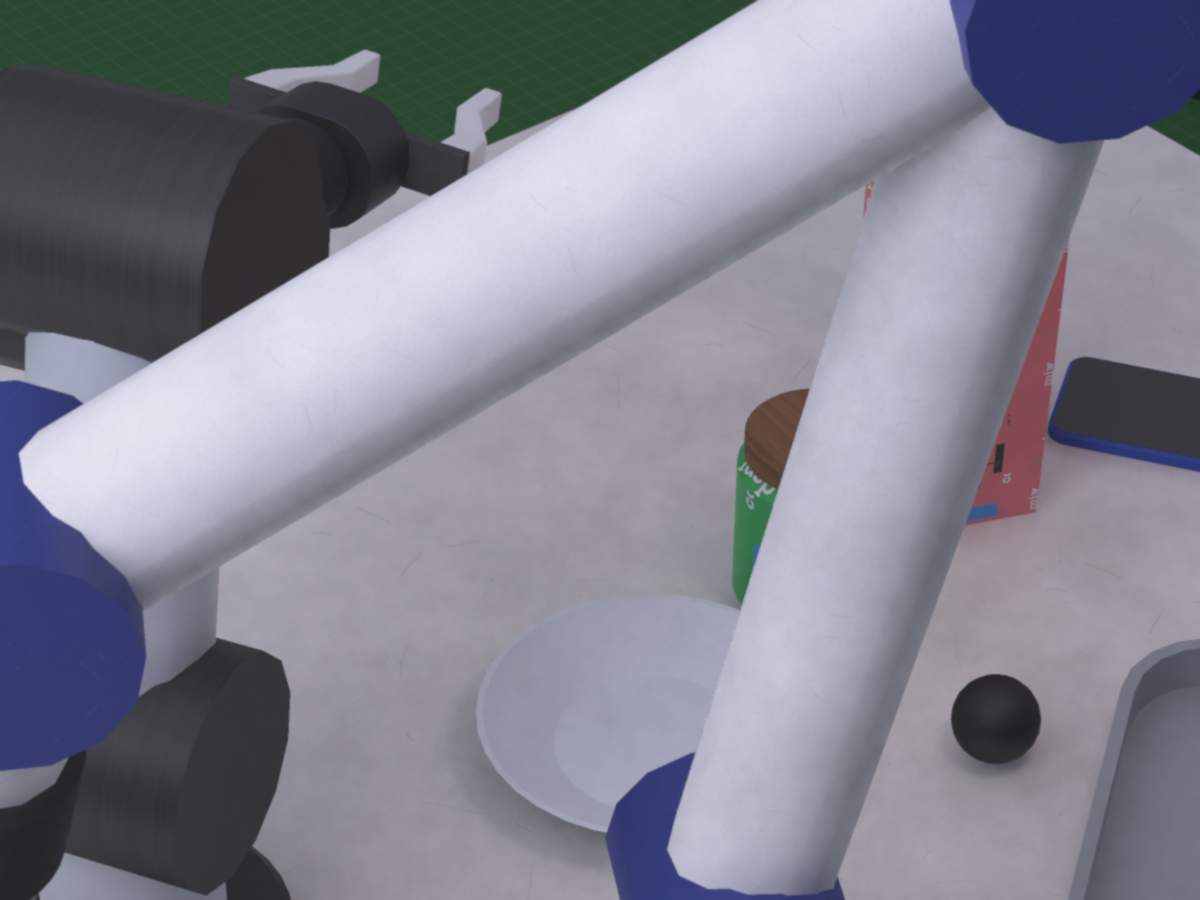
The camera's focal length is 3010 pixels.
### Which is closer to where the photo was taken from, the ball at x=995, y=719 or pixel x=56, y=178?
pixel x=56, y=178

### Depth of pixel x=1099, y=881 from the viewer? (Unit: m)
1.28 m

### How much distance separates the camera from pixel x=659, y=684? (Unit: m)
1.38 m

### Which is farther away in this picture, pixel x=97, y=144 or pixel x=62, y=59?
pixel x=62, y=59

